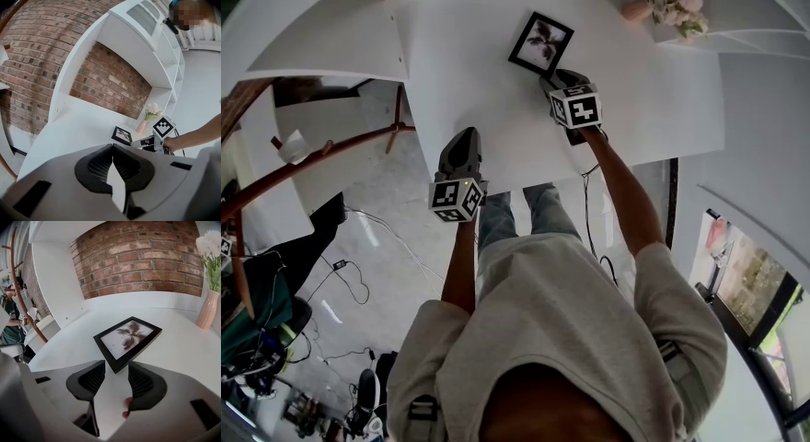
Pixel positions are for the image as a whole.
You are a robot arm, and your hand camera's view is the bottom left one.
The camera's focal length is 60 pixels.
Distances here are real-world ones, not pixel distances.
The spot at (x=108, y=353) and the spot at (x=89, y=303) sit about 39.7cm from each other.
The distance between the lens and the spot at (x=151, y=306) is 27.3cm.
The direct distance between the spot at (x=60, y=302) and the spot at (x=151, y=306) works out to 47.1cm.
The spot at (x=101, y=286) is farther from the camera than the spot at (x=108, y=353) by 24.8cm.
Of the pair the spot at (x=150, y=316) and the spot at (x=60, y=302), the one farther out is the spot at (x=60, y=302).
